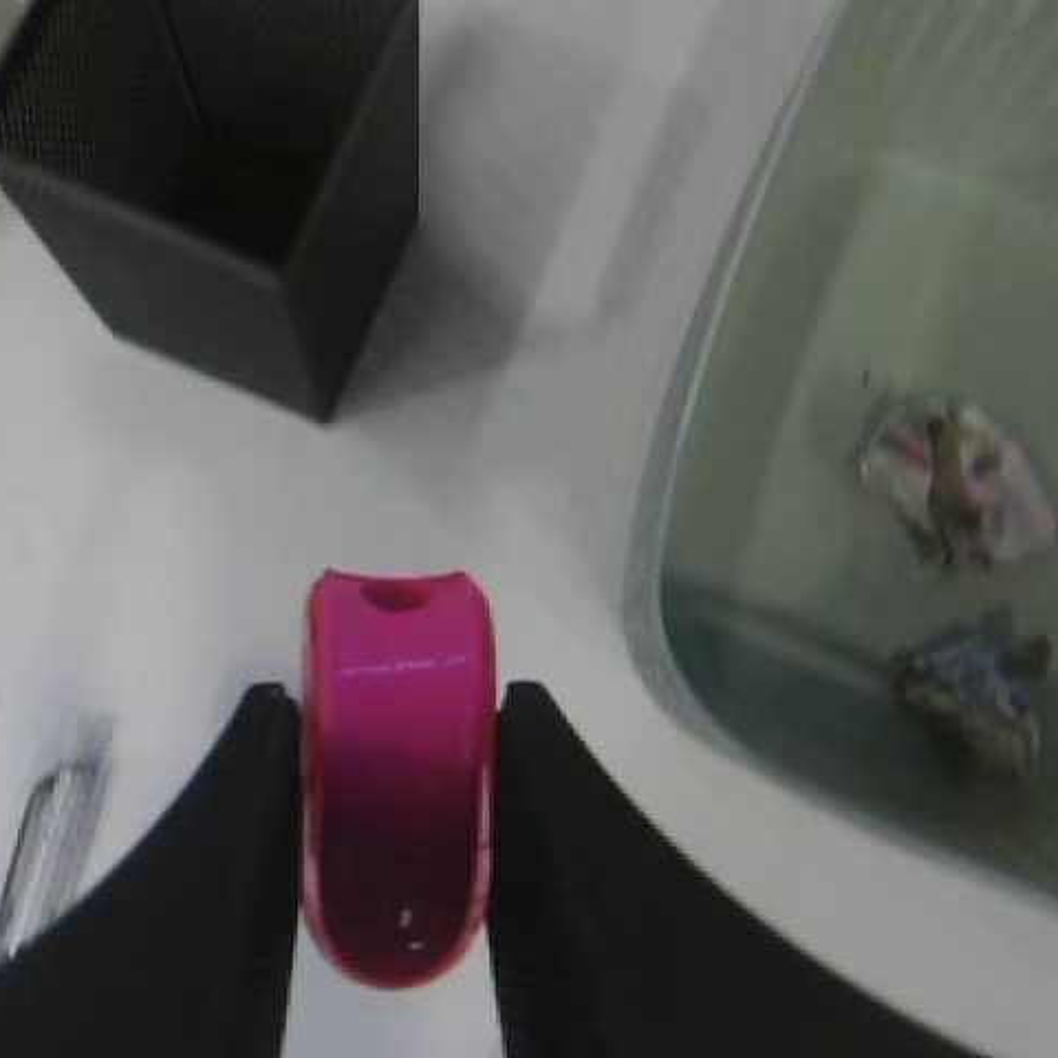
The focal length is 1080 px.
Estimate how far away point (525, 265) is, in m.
0.328
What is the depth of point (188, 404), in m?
0.321
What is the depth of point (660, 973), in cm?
6.7
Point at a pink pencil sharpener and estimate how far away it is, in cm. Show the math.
Pixel: (400, 772)
Edge pixels: (393, 988), (400, 578)
Size in pixels = √((400 − 393)² + (988 − 578)²) = 410 px
Actual size ≈ 4.1 cm
Distance from the camera = focal length × actual size ÷ size in pixels = 1080 × 4.1 ÷ 410 = 10.8 cm
